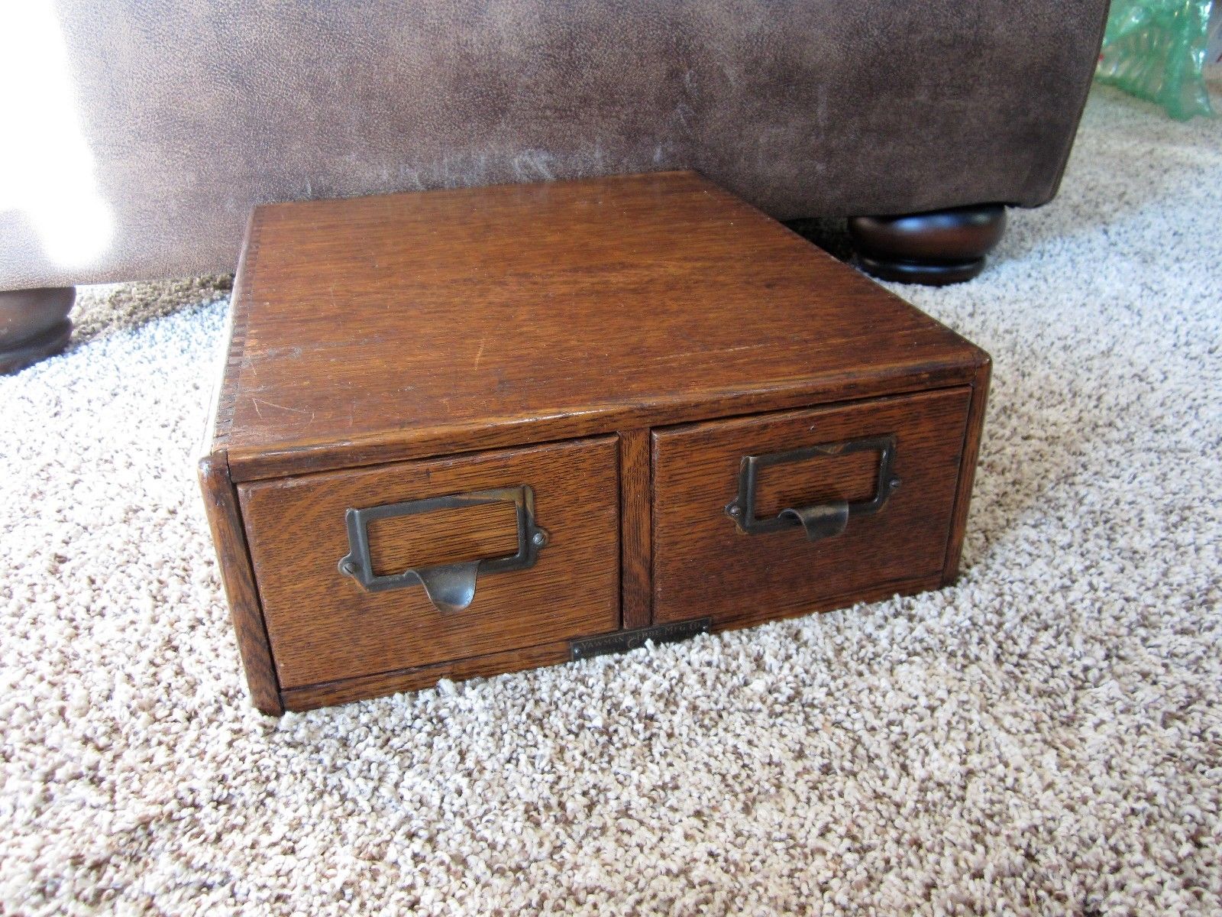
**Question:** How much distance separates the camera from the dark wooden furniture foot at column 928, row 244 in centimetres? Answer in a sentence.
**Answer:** The dark wooden furniture foot at column 928, row 244 has a depth from the camera of 114.6 centimetres.

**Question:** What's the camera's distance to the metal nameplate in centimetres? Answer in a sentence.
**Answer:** The distance from the camera to the metal nameplate is 71.6 centimetres.

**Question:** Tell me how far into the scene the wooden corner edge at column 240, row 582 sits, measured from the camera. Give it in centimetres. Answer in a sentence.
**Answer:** The wooden corner edge at column 240, row 582 sits 64.9 centimetres from the camera.

